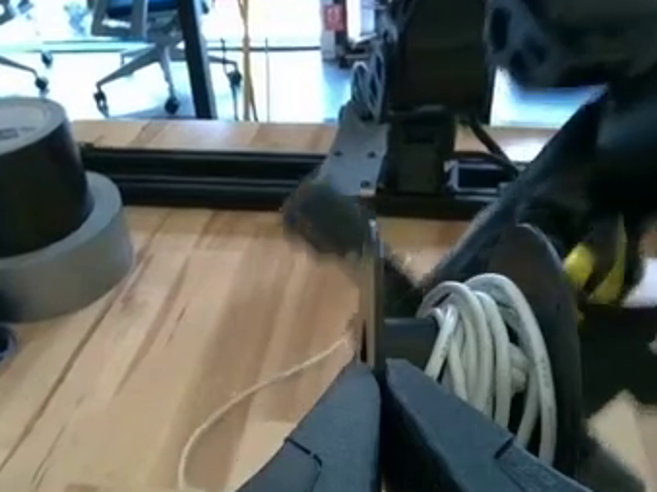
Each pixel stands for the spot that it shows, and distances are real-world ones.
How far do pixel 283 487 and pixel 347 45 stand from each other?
3249 mm

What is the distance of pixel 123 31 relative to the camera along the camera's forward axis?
9.294 ft

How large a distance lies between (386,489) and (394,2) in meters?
0.429

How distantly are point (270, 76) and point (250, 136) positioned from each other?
2.519 m

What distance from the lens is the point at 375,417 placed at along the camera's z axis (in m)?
0.080

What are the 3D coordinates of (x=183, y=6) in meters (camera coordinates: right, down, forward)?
(-0.455, -0.741, 1.973)

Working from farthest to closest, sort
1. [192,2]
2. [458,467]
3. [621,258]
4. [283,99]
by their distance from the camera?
1. [283,99]
2. [192,2]
3. [621,258]
4. [458,467]

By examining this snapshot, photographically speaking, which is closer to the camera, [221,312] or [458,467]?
[458,467]

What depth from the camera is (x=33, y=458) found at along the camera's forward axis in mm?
348

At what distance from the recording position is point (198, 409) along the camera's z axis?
1.234 feet

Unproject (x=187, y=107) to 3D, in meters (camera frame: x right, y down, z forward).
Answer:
(-0.637, -0.617, 2.822)

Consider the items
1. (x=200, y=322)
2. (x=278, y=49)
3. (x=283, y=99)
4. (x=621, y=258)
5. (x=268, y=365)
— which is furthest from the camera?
(x=278, y=49)

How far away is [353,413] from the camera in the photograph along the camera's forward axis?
7.9cm

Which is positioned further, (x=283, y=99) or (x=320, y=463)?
(x=283, y=99)

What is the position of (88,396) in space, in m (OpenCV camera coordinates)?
(-0.154, 0.096, 0.387)

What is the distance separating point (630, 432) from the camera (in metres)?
0.356

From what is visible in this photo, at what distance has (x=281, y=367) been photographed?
1.328ft

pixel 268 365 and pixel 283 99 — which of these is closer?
pixel 268 365

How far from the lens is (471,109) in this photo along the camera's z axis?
0.482 metres

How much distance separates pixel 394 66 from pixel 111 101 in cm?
276.0

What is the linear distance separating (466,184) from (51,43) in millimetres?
3321

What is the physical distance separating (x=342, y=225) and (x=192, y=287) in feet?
0.854

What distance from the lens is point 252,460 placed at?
0.345 metres
